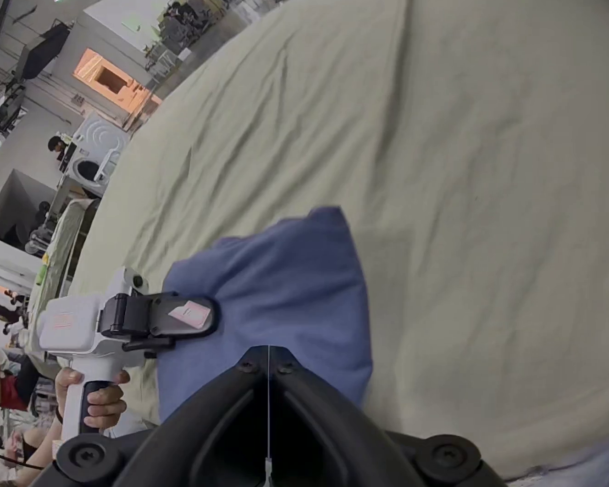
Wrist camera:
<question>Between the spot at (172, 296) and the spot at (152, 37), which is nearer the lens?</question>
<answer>The spot at (172, 296)</answer>
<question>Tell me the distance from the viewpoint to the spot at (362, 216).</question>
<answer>0.21 m</answer>
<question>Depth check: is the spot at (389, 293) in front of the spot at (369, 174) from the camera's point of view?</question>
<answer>Yes</answer>
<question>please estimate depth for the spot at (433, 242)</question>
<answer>0.17 m</answer>
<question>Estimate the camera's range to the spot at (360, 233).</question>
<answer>0.20 m</answer>
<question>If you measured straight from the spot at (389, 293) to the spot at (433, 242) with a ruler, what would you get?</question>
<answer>0.05 m</answer>
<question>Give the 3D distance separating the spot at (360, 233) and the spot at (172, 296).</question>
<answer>0.17 m</answer>
